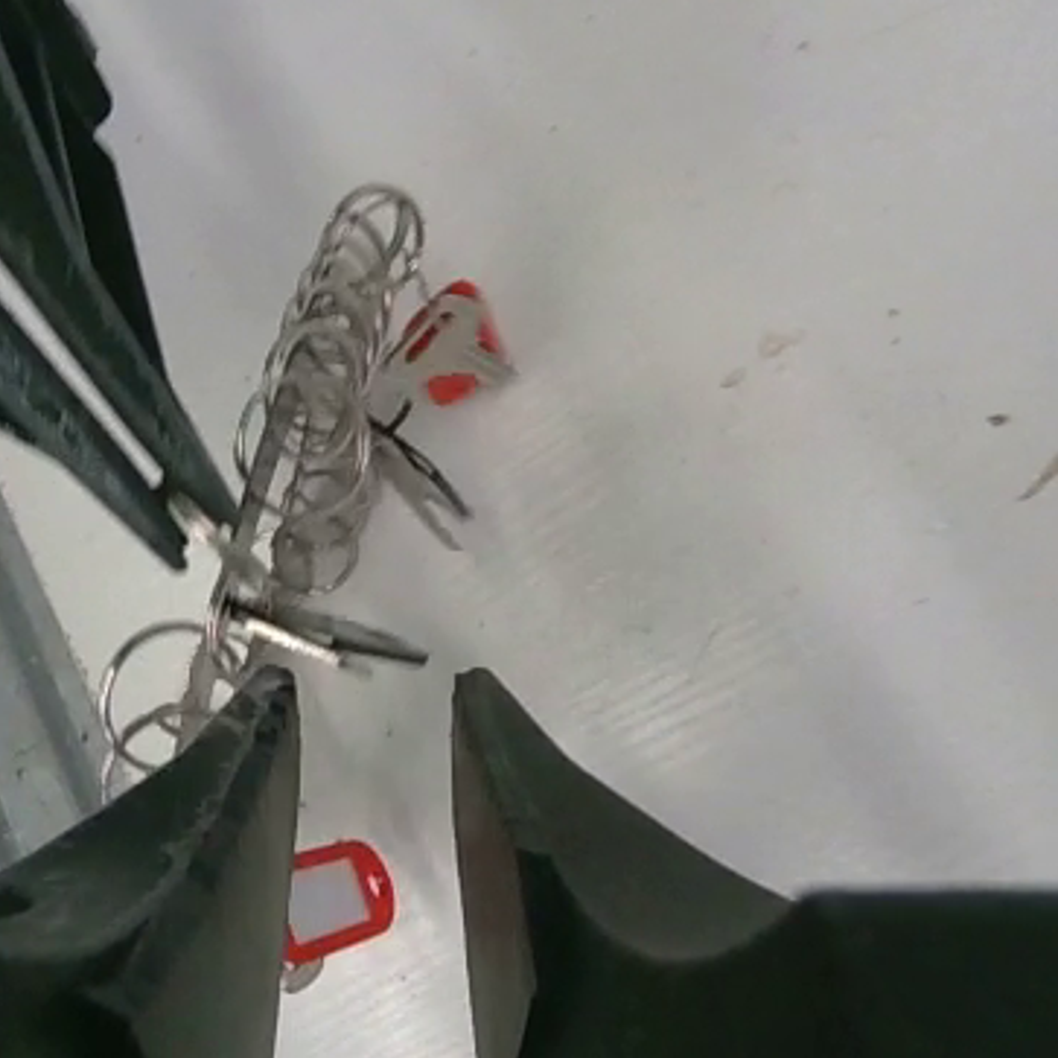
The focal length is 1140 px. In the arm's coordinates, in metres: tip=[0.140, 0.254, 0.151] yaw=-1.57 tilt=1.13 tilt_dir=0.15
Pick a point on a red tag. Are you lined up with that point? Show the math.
Red tag: pixel (339, 884)
Going straight down, the gripper lands at: (548, 749)
Gap right in the image ≈ -0.050 m
Gap up in the image ≈ -0.032 m
Image right, in the arm's axes = (cos(yaw), sin(yaw)) = (cos(-1.57), sin(-1.57)) = (0.001, -1.000)
Image up, in the arm's axes = (-sin(yaw), cos(yaw)) = (1.000, 0.001)
Move = gap right · image right + gap up · image up = -0.050 · (0.001, -1.000) + (-0.032) · (1.000, 0.001) = (-0.032, 0.050) m
New position = tip + move = (0.140, 0.254) + (-0.032, 0.050) = (0.108, 0.304) m
Distance to move = √((-0.032)² + 0.050²) = 0.059 m
Lined up (within 0.02 m)? 0.059 ≥ 0.02, so no
